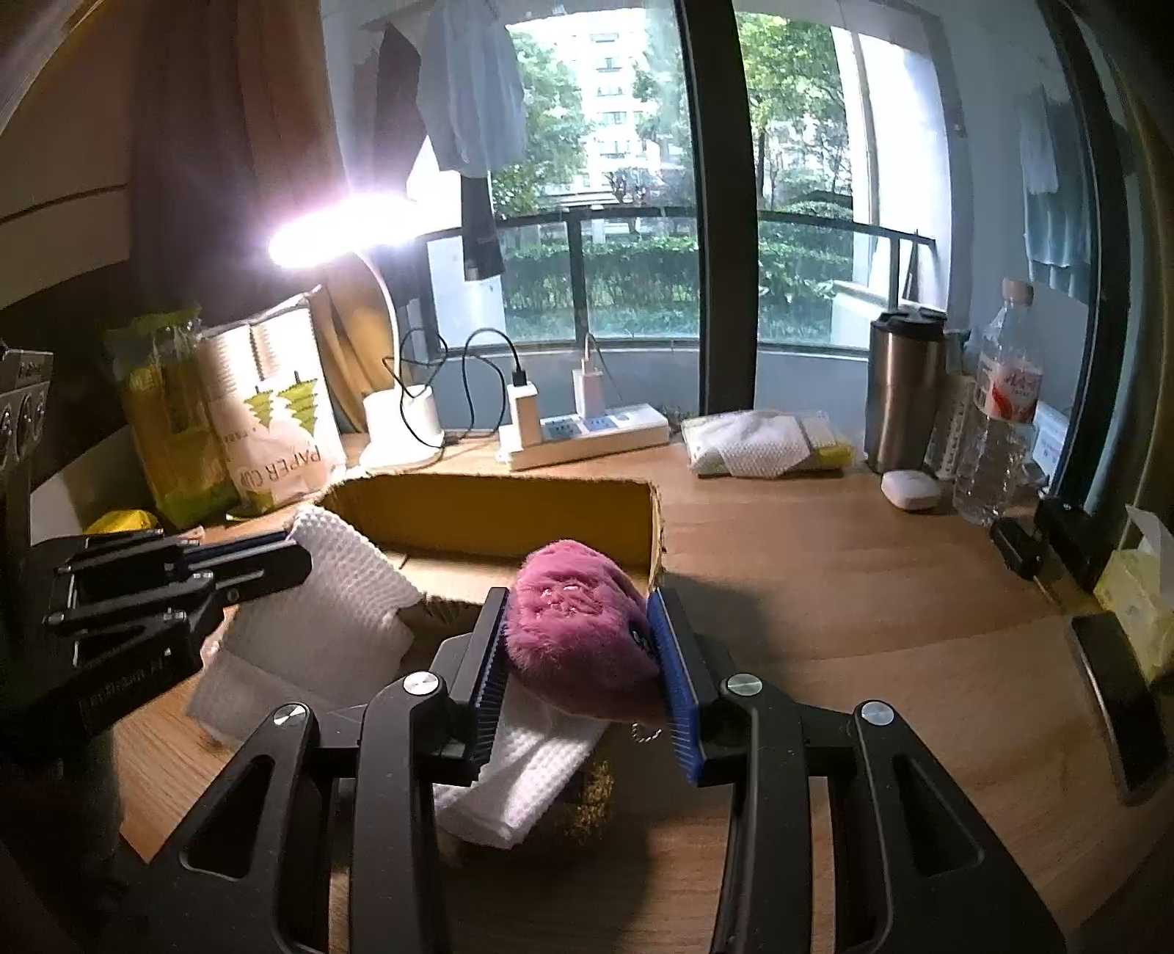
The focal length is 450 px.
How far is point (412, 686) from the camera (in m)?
0.076
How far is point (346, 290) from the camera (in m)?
0.483
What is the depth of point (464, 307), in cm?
63.8
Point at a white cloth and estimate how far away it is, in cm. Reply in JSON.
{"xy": [470, 100], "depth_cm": 45.9}
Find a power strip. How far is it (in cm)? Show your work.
Pixel: (621, 428)
Endpoints: (499, 449), (667, 421)
Size in the image = √((667 - 499)² + (449 - 421)²) = 170 px
Real size ≈ 19.3 cm
Distance = focal length × real size / size in the image = 450 × 19.3 / 170 = 51.1 cm
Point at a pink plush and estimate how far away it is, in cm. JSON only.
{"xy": [577, 621], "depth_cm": 9.7}
